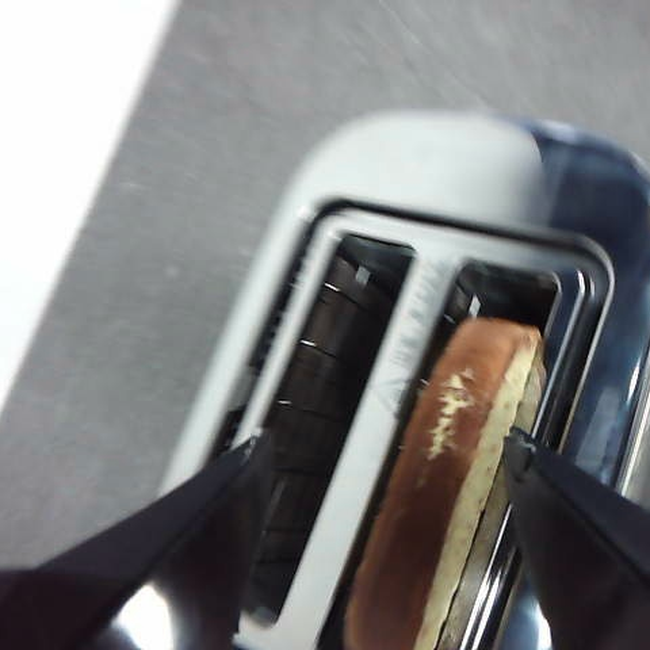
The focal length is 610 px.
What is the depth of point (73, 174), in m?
0.57
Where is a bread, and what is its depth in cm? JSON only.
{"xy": [485, 375], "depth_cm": 15.9}
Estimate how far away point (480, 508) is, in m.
0.16
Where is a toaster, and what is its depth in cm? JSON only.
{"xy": [420, 222], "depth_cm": 22.9}
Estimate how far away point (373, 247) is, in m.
0.24
